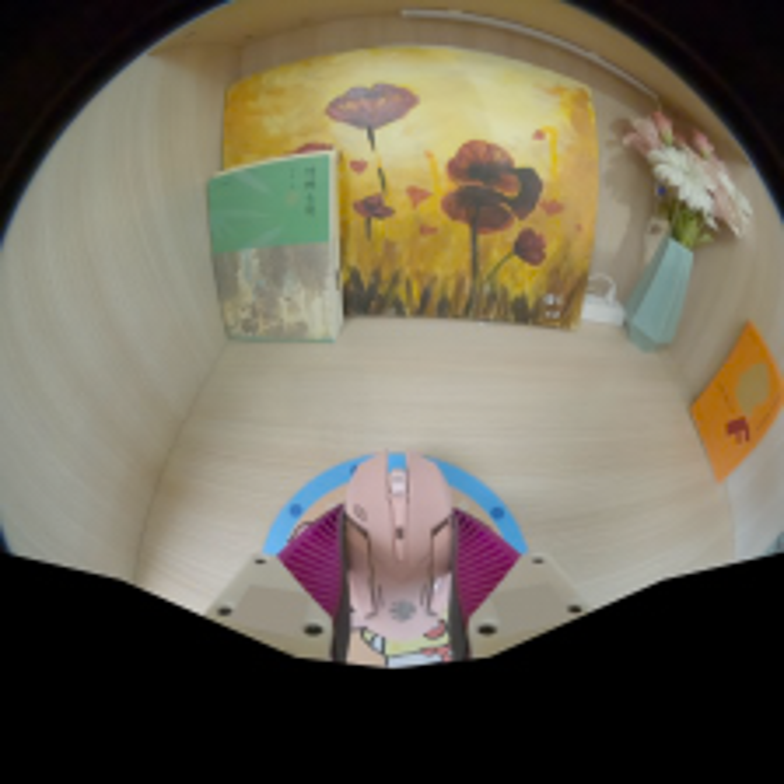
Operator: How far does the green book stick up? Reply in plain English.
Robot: In this pose, the height of the green book is 22.4 cm.
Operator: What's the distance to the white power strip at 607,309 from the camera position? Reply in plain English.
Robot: From the viewpoint of this photo, the white power strip at 607,309 is 40.4 cm away.
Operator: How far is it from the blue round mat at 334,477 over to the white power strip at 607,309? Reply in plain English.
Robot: The white power strip at 607,309 lies at a distance from the blue round mat at 334,477 of about 48.3 cm.
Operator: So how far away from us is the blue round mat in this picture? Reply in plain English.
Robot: The z-distance from the camera to the blue round mat is 26.1 cm.
